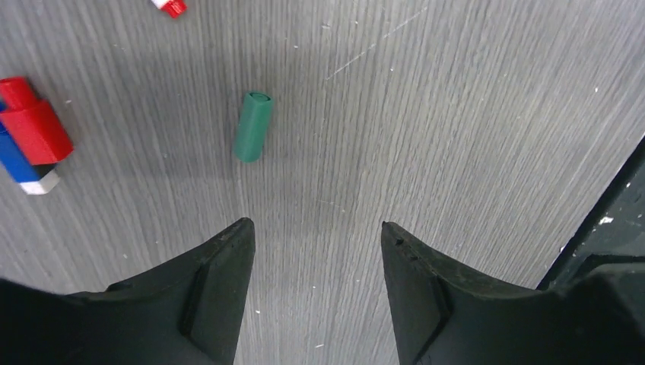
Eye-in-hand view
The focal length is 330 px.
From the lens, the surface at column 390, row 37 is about 13.8 centimeters away.
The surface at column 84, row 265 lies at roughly 18.8 centimeters from the camera.
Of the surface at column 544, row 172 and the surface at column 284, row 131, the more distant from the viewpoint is the surface at column 544, row 172.
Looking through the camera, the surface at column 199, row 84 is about 13.9 centimeters away.
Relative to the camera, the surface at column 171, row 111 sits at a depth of 14.4 centimeters.
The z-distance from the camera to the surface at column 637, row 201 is 21.2 centimeters.
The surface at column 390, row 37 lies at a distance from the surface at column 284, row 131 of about 6.2 centimeters.
